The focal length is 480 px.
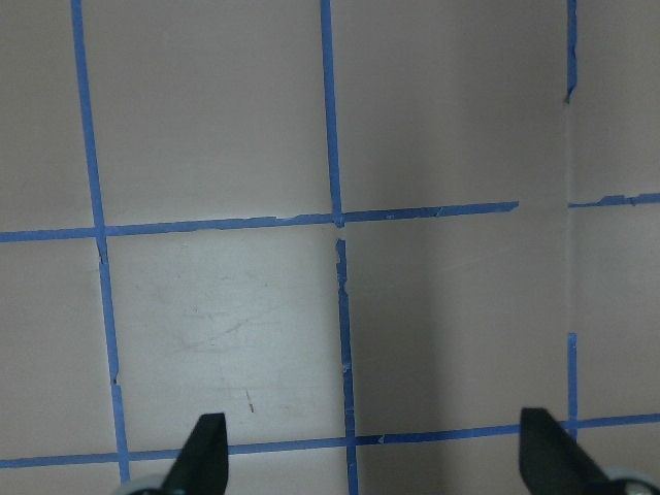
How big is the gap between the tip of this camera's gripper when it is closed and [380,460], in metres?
0.396

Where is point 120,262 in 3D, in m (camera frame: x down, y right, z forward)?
(0.013, -0.216, 0.486)

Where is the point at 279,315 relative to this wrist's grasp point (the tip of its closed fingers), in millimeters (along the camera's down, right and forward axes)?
(11, -67, 336)

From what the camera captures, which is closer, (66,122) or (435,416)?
(66,122)

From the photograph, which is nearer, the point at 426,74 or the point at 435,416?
the point at 426,74

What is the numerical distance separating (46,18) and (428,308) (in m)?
0.475

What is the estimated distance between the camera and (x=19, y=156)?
472mm

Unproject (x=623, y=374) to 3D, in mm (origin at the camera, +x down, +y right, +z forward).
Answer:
(135, 313, 514)

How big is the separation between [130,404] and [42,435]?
0.099 m

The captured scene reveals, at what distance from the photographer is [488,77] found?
478mm

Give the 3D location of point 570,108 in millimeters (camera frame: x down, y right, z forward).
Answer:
(-143, 241, 484)

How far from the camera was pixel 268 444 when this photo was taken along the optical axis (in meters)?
0.510

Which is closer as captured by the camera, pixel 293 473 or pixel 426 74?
pixel 426 74

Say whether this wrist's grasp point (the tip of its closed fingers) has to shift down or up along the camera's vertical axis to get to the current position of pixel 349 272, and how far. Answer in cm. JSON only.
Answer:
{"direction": "up", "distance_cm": 3.3}

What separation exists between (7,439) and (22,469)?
1.41 inches

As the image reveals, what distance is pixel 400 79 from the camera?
476mm

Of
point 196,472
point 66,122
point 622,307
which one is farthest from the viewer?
point 622,307

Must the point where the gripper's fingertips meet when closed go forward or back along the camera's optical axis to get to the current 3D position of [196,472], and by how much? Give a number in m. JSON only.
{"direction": "back", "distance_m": 0.045}

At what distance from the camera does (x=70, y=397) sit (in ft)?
1.636

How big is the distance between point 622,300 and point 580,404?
0.397 feet

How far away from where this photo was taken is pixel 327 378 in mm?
505

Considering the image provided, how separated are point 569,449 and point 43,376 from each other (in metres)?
0.527

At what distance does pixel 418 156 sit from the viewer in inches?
19.06

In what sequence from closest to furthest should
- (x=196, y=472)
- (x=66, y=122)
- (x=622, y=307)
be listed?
(x=196, y=472) → (x=66, y=122) → (x=622, y=307)

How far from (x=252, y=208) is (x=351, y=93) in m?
0.152

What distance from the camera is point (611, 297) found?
0.505 meters

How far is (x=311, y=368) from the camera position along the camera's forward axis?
503 mm
